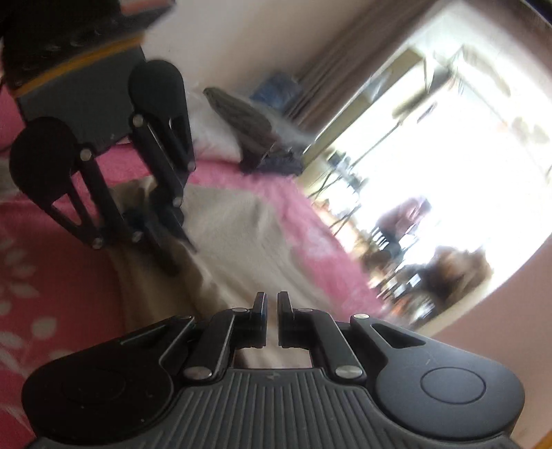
### pixel x=307, y=182 further than 3 metres from cam
1: No
2: Yes
1

### Kindly provide the distance between pixel x=372, y=311 and pixel x=340, y=155.
1: 1.72 metres
2: 3.33 metres
3: 0.89 metres
1

### Distance from camera to pixel x=358, y=220: does it exceed 5.7 metres?
1: No
2: Yes
1

### Estimate the camera's range to pixel x=362, y=193.
1: 1.92 metres
2: 4.04 metres
1

### Pixel x=295, y=84 — depth?
1: 0.76 metres
2: 1.40 metres
2

### i need the depth for pixel x=467, y=284
1: 0.75 metres
2: 0.22 metres
3: 0.41 metres
4: 1.38 metres
4

